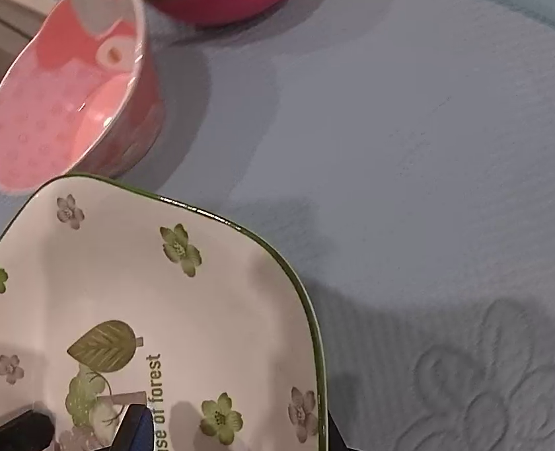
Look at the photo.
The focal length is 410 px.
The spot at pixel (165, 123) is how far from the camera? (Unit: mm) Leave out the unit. 242
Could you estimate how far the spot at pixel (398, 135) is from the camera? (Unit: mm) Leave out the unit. 197
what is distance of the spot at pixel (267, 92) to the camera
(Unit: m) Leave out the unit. 0.225
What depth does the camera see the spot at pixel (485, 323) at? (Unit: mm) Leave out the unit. 165
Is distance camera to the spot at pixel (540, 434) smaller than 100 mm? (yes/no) No
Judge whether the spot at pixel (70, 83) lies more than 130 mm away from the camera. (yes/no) Yes
